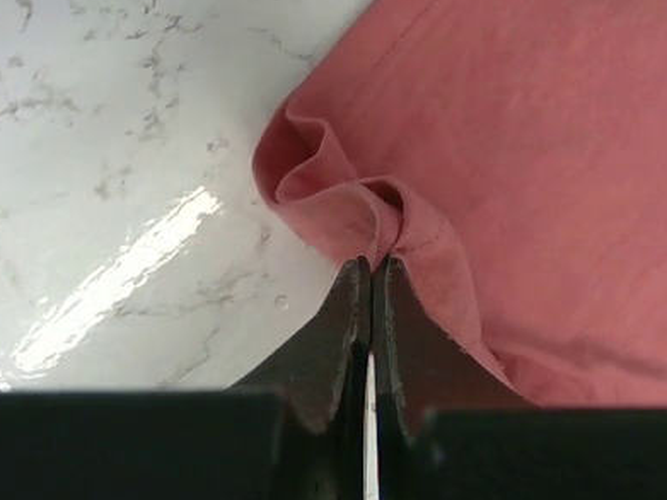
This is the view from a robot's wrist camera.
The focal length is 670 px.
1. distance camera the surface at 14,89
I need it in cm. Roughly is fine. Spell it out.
eighteen centimetres
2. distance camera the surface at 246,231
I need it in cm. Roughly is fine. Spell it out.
twenty-two centimetres
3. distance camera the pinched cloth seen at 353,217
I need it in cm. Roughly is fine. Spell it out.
eighteen centimetres
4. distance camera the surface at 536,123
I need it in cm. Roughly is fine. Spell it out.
twenty-four centimetres
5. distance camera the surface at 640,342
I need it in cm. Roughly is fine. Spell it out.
thirty-one centimetres
